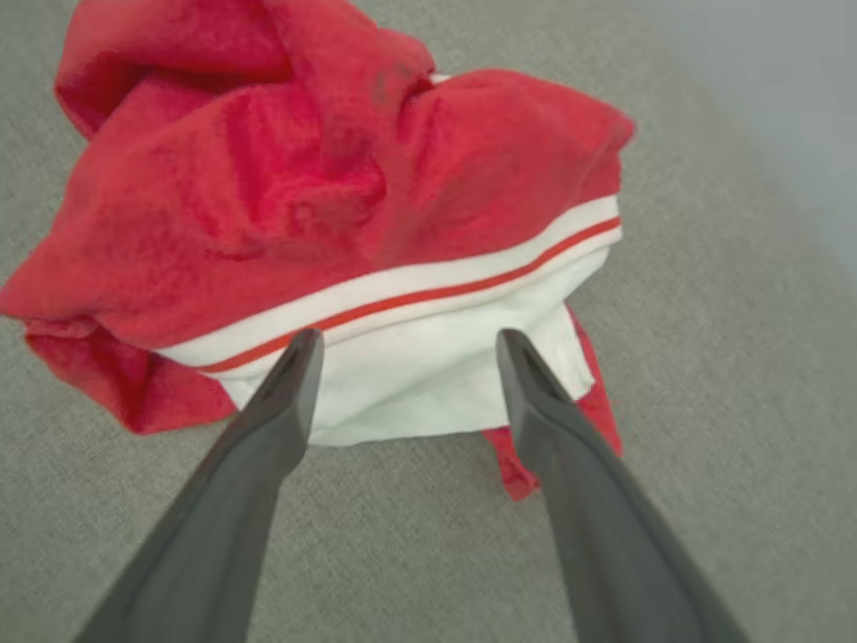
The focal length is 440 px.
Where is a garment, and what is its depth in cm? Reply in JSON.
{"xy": [299, 179], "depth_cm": 11.5}
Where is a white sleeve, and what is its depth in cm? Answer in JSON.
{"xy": [413, 384], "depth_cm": 14.0}
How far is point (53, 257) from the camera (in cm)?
10.6
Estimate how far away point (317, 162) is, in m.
0.11
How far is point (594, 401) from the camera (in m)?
0.16
